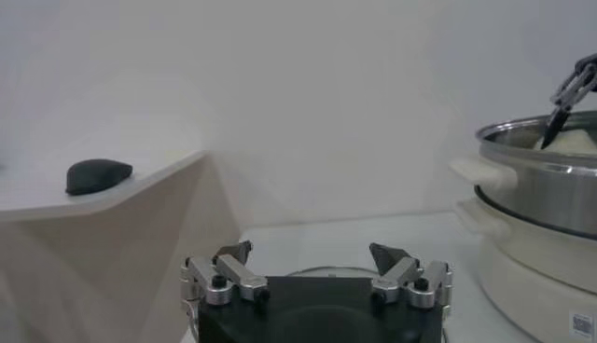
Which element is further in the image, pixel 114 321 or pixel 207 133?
pixel 114 321

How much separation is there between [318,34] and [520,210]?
1.526 ft

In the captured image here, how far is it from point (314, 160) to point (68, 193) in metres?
0.442

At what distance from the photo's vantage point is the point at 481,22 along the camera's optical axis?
22.51 inches

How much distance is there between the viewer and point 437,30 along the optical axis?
0.583m

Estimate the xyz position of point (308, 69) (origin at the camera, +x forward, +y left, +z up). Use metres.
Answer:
(0.626, -0.017, 0.211)

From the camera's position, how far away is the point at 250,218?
739 millimetres

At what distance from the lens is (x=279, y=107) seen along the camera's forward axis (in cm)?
65.4

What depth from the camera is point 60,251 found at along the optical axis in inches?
32.67

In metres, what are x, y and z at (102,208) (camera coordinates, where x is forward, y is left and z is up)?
(0.400, 0.260, -0.047)

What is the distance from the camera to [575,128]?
0.424 m

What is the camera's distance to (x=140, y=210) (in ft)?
2.507

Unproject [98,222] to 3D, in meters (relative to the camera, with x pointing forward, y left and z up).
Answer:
(0.789, 0.523, -0.128)

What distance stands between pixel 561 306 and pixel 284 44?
580 mm

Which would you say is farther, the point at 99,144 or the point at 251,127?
the point at 99,144

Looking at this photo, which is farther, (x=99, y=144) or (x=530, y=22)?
(x=99, y=144)

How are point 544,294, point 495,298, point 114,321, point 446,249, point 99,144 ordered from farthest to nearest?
1. point 114,321
2. point 99,144
3. point 446,249
4. point 495,298
5. point 544,294

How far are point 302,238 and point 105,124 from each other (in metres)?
0.522

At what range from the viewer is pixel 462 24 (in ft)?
1.889

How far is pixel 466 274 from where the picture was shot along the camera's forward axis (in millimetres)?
470

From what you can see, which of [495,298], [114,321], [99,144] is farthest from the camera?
[114,321]

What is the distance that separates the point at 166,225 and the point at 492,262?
69.6 centimetres

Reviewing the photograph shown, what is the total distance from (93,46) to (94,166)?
0.372 meters
